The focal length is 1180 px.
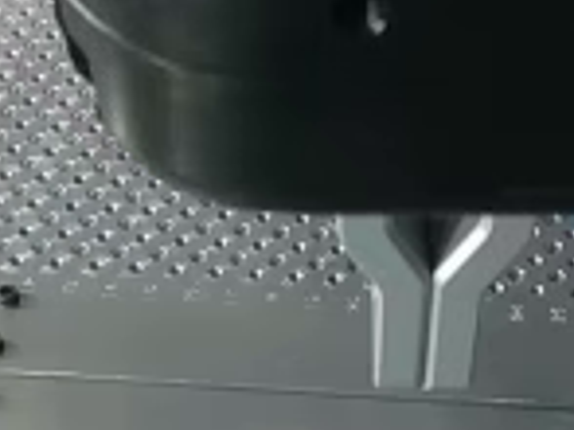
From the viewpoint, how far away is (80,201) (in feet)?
2.06

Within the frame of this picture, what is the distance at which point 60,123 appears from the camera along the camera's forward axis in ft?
2.20

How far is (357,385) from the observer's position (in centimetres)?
54.1

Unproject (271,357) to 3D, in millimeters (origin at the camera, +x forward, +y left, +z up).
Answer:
(553, 7, -67)

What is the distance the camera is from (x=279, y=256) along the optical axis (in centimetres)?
59.9

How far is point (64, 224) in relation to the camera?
0.62 m

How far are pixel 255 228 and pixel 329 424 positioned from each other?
12.8cm

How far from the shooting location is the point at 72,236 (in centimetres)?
61.0

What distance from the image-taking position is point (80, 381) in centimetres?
54.5

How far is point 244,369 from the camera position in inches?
21.61

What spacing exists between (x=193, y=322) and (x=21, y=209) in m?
0.12

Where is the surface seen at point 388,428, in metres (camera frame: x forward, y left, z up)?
(0.524, -0.045, -0.095)

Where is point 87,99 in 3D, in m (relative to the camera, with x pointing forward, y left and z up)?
(0.686, 0.113, 0.065)

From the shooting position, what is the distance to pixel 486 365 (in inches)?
21.59
